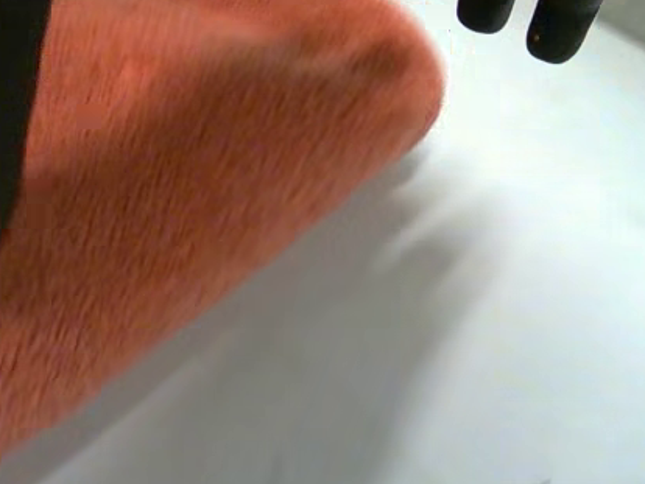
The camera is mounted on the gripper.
The z-distance from the camera to pixel 489,238 is 23.6cm.
Seen from the camera, pixel 619,360 lies at a depth of 21.3cm.
The straight-line distance between pixel 566,72 and pixel 505,248 is 23.8cm.
Taking depth into account, pixel 588,355 and pixel 489,238 are 5.3cm apart.
In this image, the depth of pixel 493,249 is roughly 23.1cm.
Pixel 458,147 and pixel 566,72 differ in depth, and the closer of them is pixel 458,147.
